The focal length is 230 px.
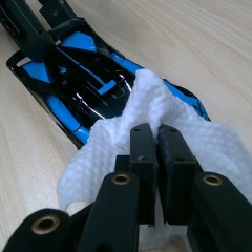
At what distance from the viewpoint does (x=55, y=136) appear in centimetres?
15.8

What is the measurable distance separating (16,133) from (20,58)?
54 millimetres

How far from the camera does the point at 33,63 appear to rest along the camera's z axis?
0.16 metres

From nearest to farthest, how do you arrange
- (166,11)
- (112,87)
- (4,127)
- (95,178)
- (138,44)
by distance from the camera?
(95,178) → (112,87) → (4,127) → (138,44) → (166,11)

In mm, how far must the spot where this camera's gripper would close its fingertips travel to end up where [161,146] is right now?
29

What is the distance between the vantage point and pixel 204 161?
8.6cm

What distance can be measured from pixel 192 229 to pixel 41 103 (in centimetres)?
12.0

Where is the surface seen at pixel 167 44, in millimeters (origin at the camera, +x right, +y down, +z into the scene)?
(36, -70, 196)

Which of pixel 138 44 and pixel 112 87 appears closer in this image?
pixel 112 87

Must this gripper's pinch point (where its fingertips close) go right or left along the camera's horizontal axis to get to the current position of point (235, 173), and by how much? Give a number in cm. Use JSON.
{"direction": "right", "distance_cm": 3.0}

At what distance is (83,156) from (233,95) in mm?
115

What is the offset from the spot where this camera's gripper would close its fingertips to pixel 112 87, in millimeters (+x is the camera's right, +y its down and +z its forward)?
(-19, -31, 32)

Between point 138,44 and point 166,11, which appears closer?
point 138,44

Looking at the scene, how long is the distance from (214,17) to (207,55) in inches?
2.16

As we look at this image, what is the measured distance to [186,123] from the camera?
98 mm

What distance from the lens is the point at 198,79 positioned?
0.17 meters

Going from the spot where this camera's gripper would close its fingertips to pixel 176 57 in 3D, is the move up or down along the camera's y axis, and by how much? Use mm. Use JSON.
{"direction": "up", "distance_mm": 62}

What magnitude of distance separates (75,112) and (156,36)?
0.12 meters

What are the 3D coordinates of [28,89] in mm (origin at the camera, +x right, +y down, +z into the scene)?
(-65, -24, 154)

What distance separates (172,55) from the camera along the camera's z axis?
0.19 m

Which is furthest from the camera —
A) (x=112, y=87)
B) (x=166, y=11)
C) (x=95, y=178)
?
(x=166, y=11)

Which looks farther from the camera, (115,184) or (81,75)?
(81,75)

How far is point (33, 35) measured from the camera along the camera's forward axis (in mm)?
147

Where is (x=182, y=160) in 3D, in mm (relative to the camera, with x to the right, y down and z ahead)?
(17, 10, 69)

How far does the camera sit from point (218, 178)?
0.07 metres

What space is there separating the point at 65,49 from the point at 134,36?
7.6 centimetres

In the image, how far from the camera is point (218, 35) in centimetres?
19.3
